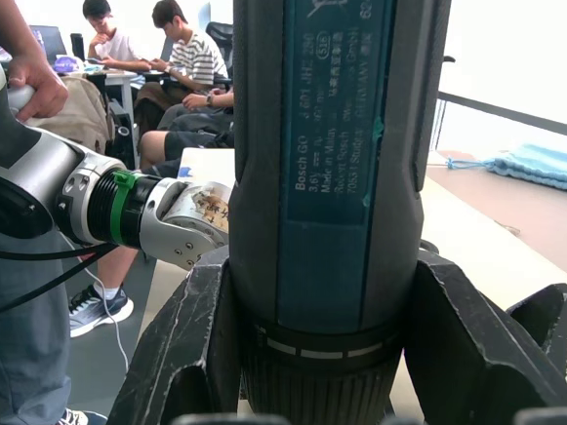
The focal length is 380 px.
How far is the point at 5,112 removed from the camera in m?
0.240

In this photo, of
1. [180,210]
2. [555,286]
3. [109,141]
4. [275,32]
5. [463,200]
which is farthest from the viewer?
[109,141]

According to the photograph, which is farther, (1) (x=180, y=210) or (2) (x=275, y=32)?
(1) (x=180, y=210)

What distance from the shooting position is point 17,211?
24.3 cm

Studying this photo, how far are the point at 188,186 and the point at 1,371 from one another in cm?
75.2

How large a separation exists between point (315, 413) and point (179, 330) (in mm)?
38

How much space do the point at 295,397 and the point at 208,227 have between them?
183mm

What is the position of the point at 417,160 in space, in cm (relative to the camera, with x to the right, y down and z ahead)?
(2.2, -0.9, 6.3)

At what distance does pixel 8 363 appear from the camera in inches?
29.27

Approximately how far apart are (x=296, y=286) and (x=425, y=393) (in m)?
0.034

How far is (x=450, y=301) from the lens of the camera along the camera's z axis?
2.52 inches

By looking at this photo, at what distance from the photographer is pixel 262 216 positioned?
0.217ft

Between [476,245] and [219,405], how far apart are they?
15.70 inches

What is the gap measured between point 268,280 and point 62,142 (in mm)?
264

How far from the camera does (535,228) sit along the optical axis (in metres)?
0.448

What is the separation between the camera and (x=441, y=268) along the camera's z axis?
0.072 meters

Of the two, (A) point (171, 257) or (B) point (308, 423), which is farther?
(A) point (171, 257)

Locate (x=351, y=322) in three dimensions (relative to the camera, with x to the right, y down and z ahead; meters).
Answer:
(0.012, 0.020, 0.070)

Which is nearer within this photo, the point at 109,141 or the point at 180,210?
the point at 180,210

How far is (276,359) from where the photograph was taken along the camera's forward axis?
0.076 m

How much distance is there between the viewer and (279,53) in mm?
58

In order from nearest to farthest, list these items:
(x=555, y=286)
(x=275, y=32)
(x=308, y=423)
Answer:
(x=275, y=32) → (x=308, y=423) → (x=555, y=286)

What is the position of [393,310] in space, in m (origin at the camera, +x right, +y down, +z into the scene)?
(0.021, 0.019, 0.073)
